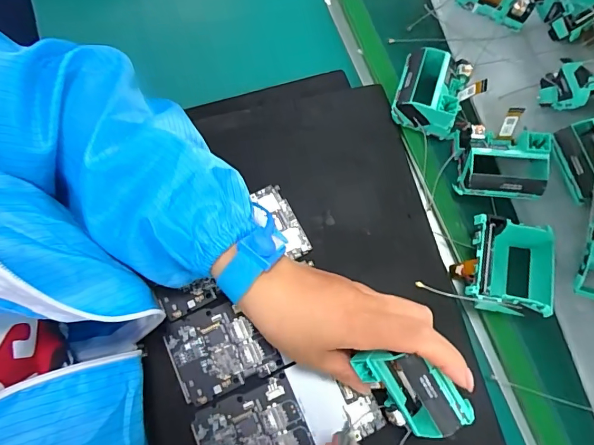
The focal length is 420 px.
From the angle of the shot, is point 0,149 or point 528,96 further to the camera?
point 528,96

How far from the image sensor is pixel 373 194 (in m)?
0.366

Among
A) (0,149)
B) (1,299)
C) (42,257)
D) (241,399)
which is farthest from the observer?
(241,399)

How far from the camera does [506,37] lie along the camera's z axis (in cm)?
42.0

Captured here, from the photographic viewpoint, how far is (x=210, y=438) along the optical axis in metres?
0.305

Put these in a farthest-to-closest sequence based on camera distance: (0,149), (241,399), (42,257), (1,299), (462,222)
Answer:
(462,222)
(241,399)
(0,149)
(42,257)
(1,299)

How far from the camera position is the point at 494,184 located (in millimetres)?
347

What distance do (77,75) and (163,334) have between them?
0.199m

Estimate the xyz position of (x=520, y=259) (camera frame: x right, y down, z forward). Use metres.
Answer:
(0.189, 0.031, 0.357)

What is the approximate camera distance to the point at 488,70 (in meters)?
0.408

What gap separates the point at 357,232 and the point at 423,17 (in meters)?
0.241

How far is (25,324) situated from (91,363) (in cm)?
4.9

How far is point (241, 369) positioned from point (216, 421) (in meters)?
0.039

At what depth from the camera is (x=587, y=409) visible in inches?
12.46

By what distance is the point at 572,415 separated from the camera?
317 millimetres

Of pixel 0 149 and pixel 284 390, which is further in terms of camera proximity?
pixel 284 390

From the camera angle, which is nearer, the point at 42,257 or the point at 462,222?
the point at 42,257

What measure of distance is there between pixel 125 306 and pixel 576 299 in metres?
0.339

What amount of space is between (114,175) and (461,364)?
0.801 feet

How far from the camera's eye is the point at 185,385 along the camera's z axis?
319 mm

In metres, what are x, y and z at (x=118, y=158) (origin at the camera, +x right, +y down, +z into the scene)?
(-0.116, -0.041, 0.274)

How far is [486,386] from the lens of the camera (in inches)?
13.41

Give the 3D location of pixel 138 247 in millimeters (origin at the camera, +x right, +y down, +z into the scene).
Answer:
(-107, 17, 285)
